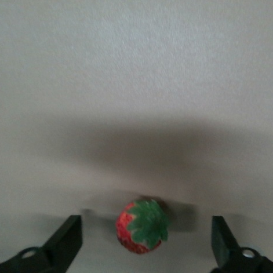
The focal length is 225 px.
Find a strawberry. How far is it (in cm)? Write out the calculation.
Pixel: (142, 226)
Edges: (119, 242), (163, 210)
Size in pixels = sqrt((163 - 119)**2 + (242 - 210)**2) = 54 px
Real size ~ 3.3 cm
Depth = focal length * real size / size in pixels = 225 * 3.3 / 54 = 13.8 cm
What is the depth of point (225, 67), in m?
0.138
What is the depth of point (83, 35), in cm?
13.5
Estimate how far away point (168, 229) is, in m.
0.156
